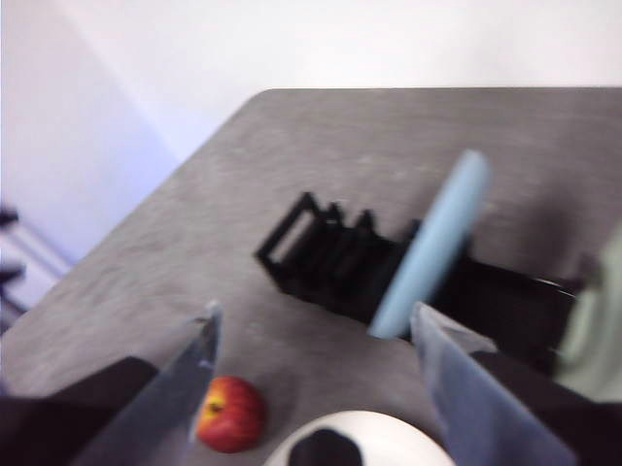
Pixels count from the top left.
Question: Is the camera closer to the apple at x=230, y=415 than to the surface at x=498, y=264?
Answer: yes

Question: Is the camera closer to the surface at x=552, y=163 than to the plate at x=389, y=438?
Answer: no

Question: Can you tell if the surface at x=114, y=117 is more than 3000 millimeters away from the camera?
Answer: no

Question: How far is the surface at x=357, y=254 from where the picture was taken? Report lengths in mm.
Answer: 544 millimeters

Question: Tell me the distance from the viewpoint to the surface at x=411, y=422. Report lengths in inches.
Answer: 16.1 inches

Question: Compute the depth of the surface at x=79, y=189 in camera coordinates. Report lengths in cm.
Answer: 146.6 centimeters

